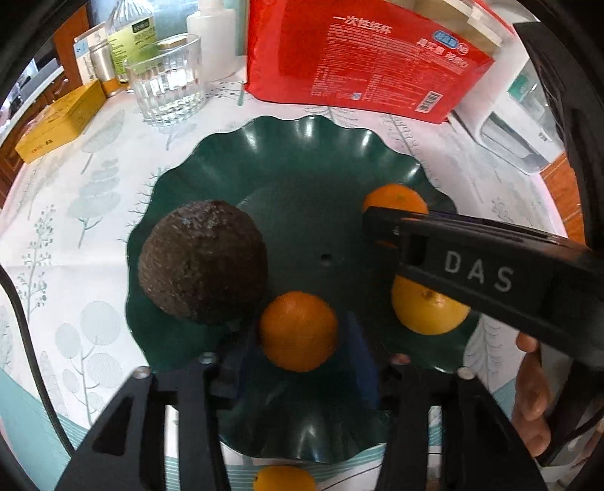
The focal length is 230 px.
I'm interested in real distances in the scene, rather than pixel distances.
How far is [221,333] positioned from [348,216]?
115mm

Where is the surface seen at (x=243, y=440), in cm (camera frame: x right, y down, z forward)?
(-2.9, 9.4, 8.9)

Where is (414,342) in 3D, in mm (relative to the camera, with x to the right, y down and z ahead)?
(75, 58, 134)

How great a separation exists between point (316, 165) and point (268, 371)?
0.490ft

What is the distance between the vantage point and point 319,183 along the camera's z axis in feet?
0.554

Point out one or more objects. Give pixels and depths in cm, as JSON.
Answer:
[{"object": "dark avocado", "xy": [201, 263], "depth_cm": 8.9}, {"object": "small orange", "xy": [298, 331], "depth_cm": 9.9}, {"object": "green plate", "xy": [302, 147], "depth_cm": 17.2}, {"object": "yellow-orange fruit", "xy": [426, 310], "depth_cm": 10.6}]

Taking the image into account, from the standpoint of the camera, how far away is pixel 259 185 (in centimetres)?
16.2

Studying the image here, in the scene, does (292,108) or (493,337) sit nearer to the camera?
(493,337)

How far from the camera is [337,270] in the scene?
0.482 ft

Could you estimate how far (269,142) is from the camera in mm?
165

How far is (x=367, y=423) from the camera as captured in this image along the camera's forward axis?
104 mm

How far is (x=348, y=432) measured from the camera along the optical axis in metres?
0.101

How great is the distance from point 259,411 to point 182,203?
135 mm

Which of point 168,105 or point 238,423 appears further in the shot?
point 168,105

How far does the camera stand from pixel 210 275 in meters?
0.090

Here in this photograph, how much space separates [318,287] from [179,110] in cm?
22.5

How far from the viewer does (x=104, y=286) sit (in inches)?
4.92

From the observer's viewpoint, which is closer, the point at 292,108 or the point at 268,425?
the point at 268,425
